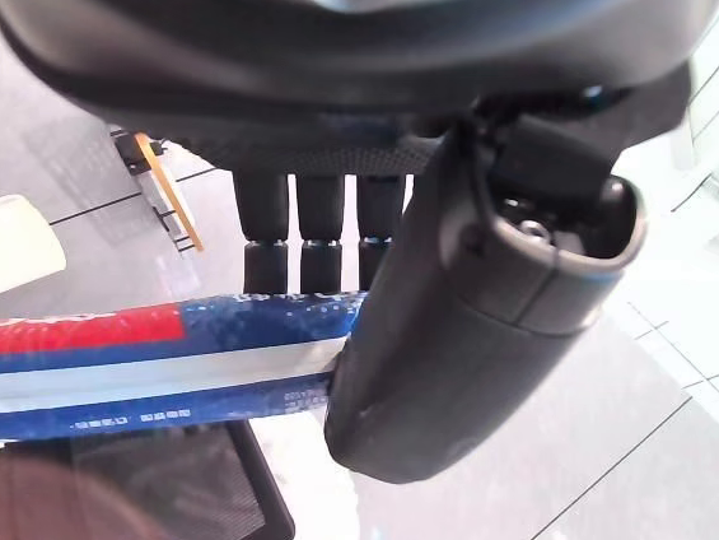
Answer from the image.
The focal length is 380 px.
the point at (446, 378) distance from viewpoint (centimeters) = 6.4
the point at (33, 131) distance from viewpoint (centimeters) = 60.6
the point at (94, 324) distance from viewpoint (centimeters) = 10.2
the point at (467, 431) distance from viewpoint (centimeters) = 7.2
the point at (94, 375) distance from viewpoint (centimeters) = 9.8
